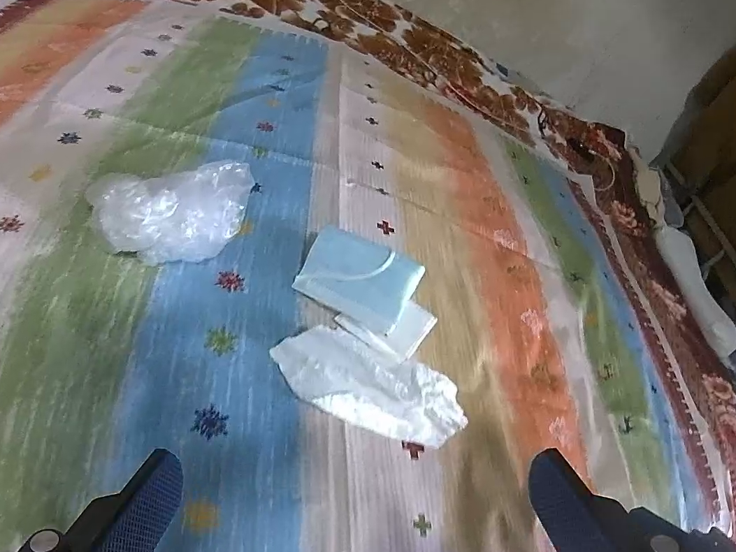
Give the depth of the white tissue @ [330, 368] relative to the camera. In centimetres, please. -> around 28.9 centimeters
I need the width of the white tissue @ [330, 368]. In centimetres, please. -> around 5.4 centimeters
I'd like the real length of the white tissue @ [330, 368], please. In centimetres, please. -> around 15.2 centimeters
